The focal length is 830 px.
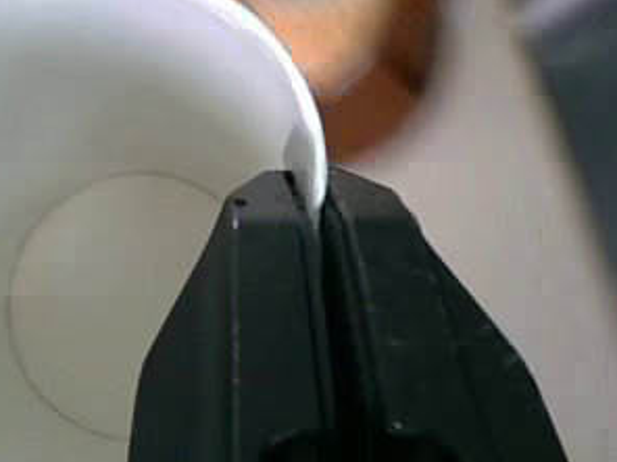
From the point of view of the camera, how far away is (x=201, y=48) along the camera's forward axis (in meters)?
0.098

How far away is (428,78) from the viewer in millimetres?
286

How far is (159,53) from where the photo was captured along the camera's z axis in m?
0.104

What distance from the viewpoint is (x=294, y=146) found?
9.1 cm

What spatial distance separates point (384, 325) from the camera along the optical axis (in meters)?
0.068

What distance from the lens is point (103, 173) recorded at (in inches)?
5.70

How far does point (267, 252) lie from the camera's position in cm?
7.4

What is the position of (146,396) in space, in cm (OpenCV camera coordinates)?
(-1.3, 1.3, 6.5)

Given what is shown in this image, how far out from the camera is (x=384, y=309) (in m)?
0.069

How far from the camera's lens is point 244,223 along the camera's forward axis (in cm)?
7.7

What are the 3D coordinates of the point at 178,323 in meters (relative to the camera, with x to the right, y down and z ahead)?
(-0.011, 0.008, 0.070)

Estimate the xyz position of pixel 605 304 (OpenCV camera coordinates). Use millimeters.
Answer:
(96, 23, 286)

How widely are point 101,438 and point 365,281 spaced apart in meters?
0.088
